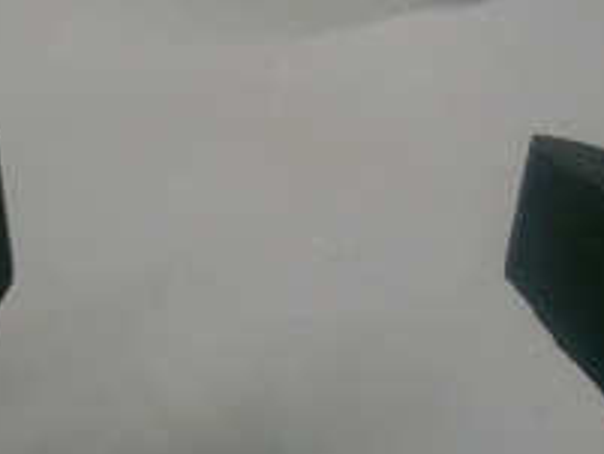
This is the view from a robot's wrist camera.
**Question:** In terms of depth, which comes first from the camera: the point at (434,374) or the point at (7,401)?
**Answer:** The point at (7,401).

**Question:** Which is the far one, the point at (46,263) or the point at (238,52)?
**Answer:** The point at (238,52).

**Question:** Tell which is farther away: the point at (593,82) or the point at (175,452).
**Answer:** The point at (593,82).

